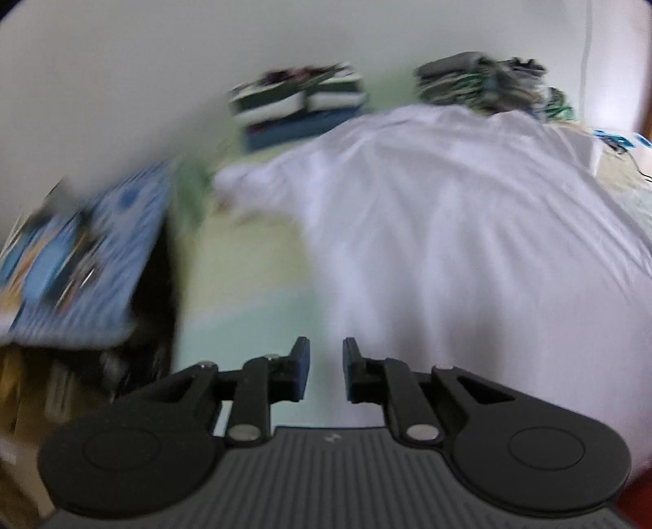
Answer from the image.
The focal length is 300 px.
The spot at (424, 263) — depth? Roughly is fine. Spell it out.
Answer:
twenty-eight centimetres
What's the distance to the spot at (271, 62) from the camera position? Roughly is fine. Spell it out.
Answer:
fifty-six centimetres
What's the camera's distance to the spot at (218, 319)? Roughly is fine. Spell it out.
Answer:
twenty-eight centimetres
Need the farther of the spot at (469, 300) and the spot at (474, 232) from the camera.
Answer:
the spot at (474, 232)
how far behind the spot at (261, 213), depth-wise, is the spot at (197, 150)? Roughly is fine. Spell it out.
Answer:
thirty centimetres
